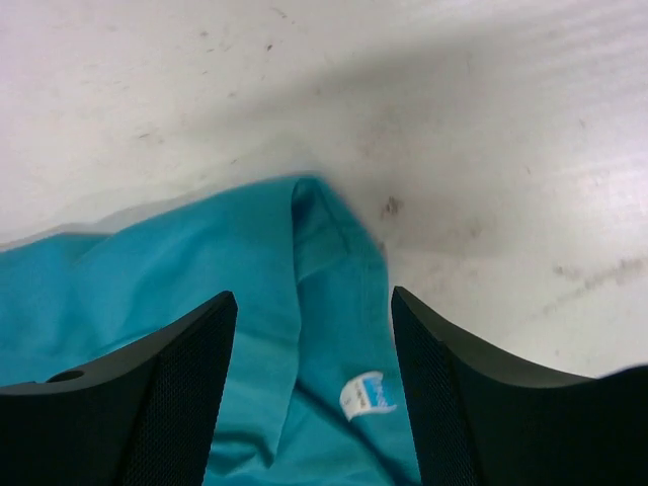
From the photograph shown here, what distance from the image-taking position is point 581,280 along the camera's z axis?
0.146 metres

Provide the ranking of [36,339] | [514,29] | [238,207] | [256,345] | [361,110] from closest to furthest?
1. [514,29]
2. [361,110]
3. [238,207]
4. [256,345]
5. [36,339]

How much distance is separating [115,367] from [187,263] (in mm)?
123

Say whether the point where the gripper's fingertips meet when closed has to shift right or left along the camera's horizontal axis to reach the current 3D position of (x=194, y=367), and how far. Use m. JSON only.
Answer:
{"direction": "left", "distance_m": 0.029}

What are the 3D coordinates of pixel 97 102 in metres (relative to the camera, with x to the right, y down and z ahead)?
(-0.105, -0.066, 0.182)

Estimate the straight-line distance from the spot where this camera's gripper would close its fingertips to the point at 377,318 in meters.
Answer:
0.048

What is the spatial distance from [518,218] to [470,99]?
4.6 centimetres

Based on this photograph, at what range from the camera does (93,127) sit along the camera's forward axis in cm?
18.9

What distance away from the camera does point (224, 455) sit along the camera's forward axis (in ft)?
0.847

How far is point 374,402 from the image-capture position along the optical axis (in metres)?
0.210

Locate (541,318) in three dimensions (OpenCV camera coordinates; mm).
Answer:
(86, 29, 158)

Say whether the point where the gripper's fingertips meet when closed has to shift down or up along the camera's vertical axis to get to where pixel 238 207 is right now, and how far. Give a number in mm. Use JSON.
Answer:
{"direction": "up", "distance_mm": 37}

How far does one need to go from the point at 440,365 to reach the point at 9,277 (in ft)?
0.953

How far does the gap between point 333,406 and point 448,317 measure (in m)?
0.091

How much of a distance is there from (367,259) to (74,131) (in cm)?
15.7

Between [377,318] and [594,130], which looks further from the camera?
[377,318]

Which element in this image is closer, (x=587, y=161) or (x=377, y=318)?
(x=587, y=161)

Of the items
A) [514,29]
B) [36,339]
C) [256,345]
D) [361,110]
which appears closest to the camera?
[514,29]

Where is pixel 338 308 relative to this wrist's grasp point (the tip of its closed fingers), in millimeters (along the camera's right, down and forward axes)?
(11, 10, 39)

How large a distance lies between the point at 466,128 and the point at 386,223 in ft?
0.154

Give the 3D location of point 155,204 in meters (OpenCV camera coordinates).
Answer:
(-0.086, -0.021, 0.200)

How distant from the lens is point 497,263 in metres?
0.153

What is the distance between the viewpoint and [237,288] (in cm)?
19.6

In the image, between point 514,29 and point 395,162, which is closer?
point 514,29

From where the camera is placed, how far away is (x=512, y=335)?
0.167m

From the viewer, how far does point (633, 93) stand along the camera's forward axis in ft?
0.375

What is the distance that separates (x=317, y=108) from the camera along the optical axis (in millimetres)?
149
